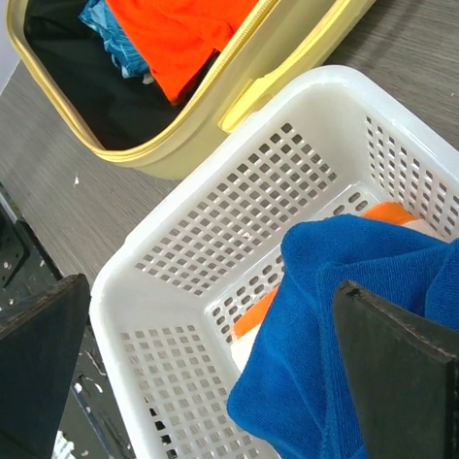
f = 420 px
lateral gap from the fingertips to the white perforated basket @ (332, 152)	right: 0.090 meters
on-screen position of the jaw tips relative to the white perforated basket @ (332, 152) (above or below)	below
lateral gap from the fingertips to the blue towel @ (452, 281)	right: 0.105 meters
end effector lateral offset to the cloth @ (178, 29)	left: 0.036 meters
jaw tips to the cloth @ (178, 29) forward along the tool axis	0.354 meters
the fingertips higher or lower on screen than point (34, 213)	lower
